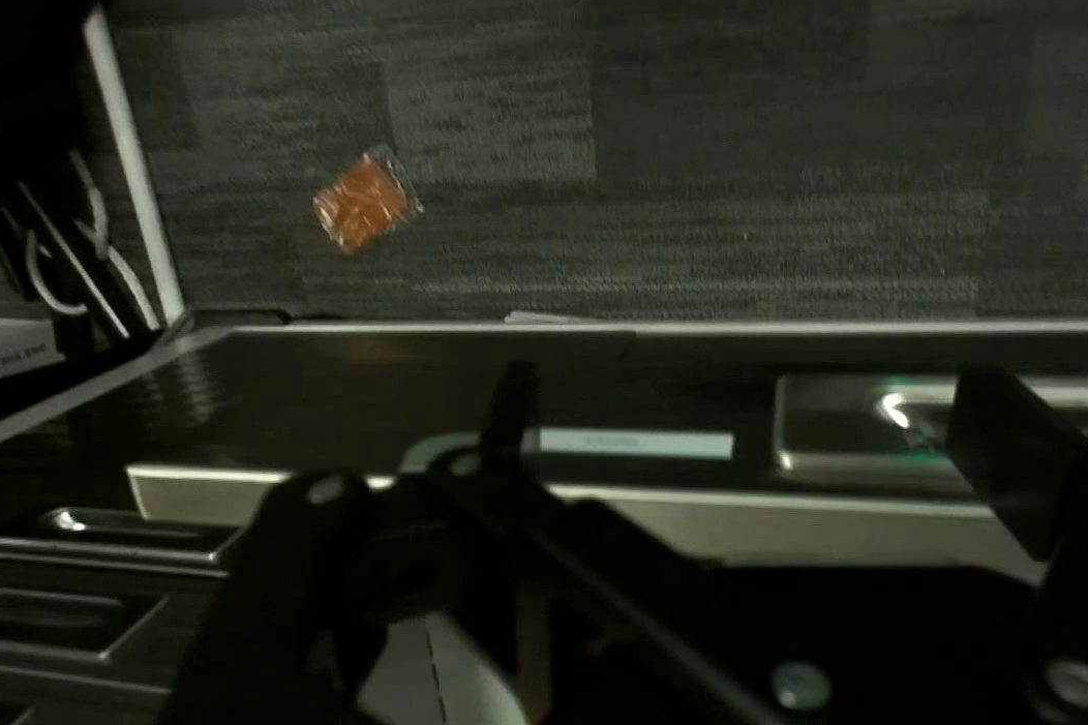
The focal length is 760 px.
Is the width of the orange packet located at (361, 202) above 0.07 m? yes
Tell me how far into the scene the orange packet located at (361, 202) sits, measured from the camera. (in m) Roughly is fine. 1.2 m.
